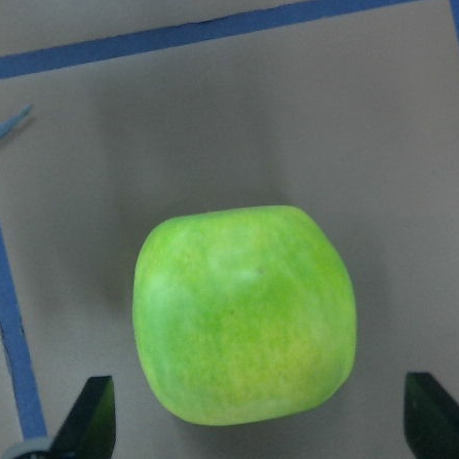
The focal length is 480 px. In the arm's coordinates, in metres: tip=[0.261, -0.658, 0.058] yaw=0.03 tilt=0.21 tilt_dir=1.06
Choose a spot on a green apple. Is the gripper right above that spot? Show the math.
Green apple: pixel (245, 314)
Going straight down, the gripper lands at: (255, 383)
Error right in the picture ≈ -0.002 m
Error up in the picture ≈ 0.023 m
Picture right, in the arm's axes = (cos(yaw), sin(yaw)) = (cos(0.03), sin(0.03)) = (1.000, 0.030)
Picture up, in the arm's axes = (-sin(yaw), cos(yaw)) = (-0.030, 1.000)
Move = error right × picture right + error up × picture up = -0.002 × (1.000, 0.030) + 0.023 × (-0.030, 1.000) = (-0.003, 0.023) m
New position = tip + move = (0.261, -0.658) + (-0.003, 0.023) = (0.258, -0.635) m
Length of the move = √((-0.003)² + 0.023²) = 0.023 m
Lined up (within 0.02 m)? 0.023 ≥ 0.02, so no
